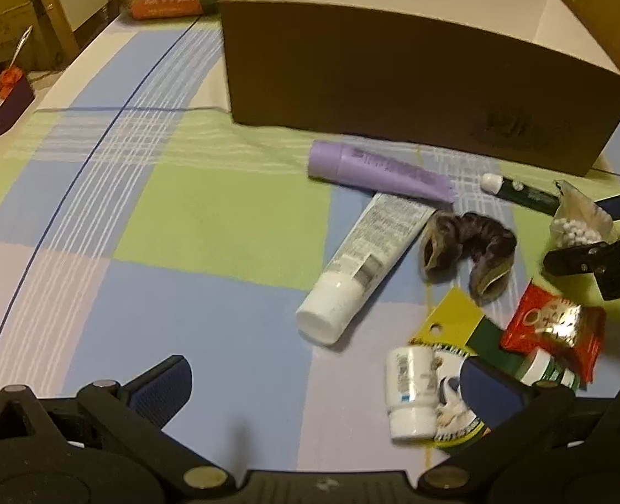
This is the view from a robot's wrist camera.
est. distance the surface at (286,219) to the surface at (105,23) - 127.6 cm
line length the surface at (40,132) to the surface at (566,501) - 47.0 cm
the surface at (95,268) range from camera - 26.0 cm
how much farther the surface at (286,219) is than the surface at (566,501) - 24.2 cm
